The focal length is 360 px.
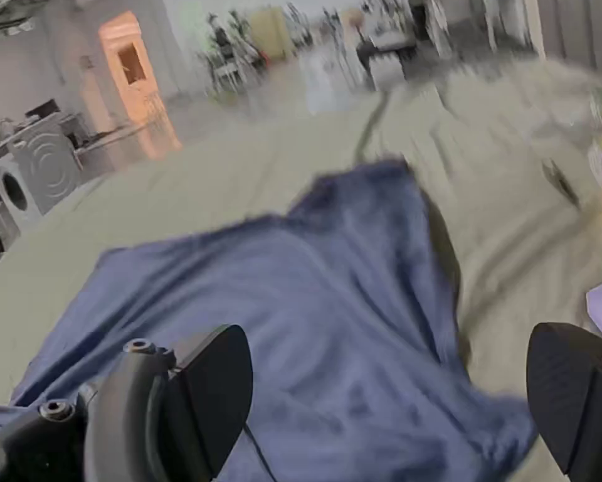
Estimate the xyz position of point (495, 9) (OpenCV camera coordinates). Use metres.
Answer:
(2.235, -2.746, 3.146)

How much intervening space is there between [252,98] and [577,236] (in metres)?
4.957

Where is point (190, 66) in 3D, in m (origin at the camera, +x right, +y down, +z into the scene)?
(-2.398, -3.338, 6.489)

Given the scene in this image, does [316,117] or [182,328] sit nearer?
[182,328]

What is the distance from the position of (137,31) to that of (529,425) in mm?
8250

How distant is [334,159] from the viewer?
2.405 ft

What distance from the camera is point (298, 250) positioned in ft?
1.693

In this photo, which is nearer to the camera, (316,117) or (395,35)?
(316,117)

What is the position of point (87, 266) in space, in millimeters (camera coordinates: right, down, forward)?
(-472, 74, 715)

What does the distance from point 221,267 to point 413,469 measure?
0.393 m

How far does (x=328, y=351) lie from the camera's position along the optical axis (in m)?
0.361

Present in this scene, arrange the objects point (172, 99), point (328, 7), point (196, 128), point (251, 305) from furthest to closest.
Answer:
point (172, 99), point (328, 7), point (196, 128), point (251, 305)

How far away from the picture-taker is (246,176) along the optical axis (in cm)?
81.5

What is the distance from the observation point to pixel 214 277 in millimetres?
531

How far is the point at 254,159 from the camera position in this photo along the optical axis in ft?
2.943

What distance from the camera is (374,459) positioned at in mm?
256

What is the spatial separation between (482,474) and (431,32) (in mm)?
4481

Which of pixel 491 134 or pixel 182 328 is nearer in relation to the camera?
pixel 182 328

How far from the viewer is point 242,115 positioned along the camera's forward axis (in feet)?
13.345

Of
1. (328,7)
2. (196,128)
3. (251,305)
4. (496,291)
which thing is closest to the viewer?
(496,291)

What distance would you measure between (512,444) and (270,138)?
94.0 centimetres

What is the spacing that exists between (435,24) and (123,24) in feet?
21.061

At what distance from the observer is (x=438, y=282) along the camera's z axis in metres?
0.356
